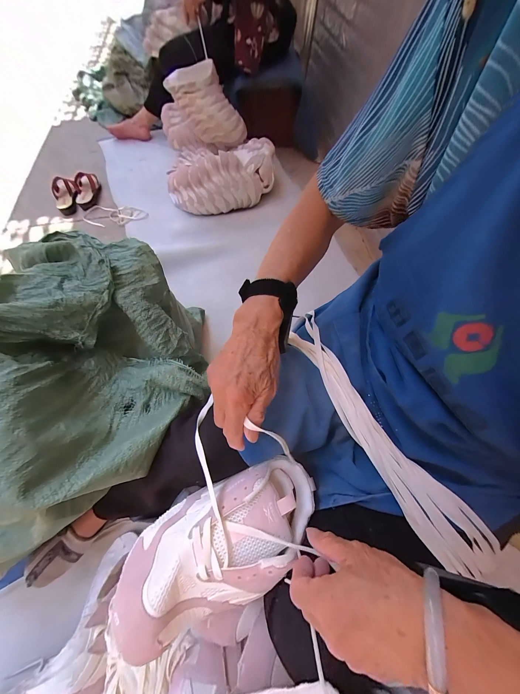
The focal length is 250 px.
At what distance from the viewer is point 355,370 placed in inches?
13.17

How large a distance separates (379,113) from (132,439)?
46.4cm

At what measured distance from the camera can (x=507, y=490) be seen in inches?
10.72

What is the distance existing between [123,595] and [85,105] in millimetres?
2713

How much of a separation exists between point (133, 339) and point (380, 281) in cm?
47.7

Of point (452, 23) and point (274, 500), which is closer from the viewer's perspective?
point (452, 23)

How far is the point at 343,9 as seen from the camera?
1.032 meters

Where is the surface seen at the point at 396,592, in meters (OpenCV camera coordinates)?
(0.094, 0.169, 0.172)

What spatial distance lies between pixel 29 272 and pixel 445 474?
0.689 metres

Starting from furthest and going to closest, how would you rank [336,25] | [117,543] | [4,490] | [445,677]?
1. [336,25]
2. [117,543]
3. [4,490]
4. [445,677]

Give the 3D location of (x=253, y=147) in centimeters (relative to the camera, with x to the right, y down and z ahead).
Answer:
(-3.0, -86.9, 108.7)

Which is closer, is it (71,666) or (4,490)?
(4,490)

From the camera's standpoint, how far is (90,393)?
1.374ft

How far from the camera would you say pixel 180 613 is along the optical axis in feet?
0.856

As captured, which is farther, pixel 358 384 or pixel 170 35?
pixel 170 35

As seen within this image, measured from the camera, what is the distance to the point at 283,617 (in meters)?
0.264

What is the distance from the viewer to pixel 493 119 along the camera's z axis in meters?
0.164

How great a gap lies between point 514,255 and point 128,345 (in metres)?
0.574

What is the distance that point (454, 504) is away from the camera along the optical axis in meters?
0.278

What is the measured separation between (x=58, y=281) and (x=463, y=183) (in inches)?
22.01

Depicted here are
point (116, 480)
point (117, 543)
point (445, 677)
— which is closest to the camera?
point (445, 677)

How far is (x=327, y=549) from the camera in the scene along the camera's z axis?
22.5cm

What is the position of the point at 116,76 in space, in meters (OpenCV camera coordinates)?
(-0.872, -1.642, 1.514)
